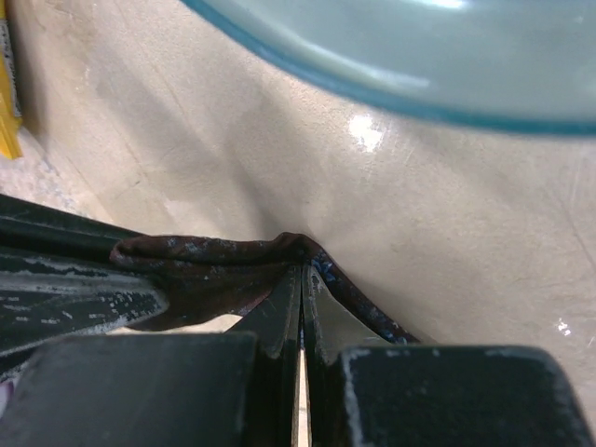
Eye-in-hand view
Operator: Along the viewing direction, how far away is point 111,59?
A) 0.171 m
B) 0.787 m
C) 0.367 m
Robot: A) 0.171 m
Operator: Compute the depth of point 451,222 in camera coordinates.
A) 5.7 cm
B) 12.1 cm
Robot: B) 12.1 cm
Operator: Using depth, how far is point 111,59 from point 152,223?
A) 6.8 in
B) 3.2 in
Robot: B) 3.2 in
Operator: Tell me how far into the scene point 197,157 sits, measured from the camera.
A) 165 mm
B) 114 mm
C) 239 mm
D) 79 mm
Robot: A) 165 mm
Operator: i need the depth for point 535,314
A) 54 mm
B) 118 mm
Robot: B) 118 mm
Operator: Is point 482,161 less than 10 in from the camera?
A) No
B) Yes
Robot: B) Yes
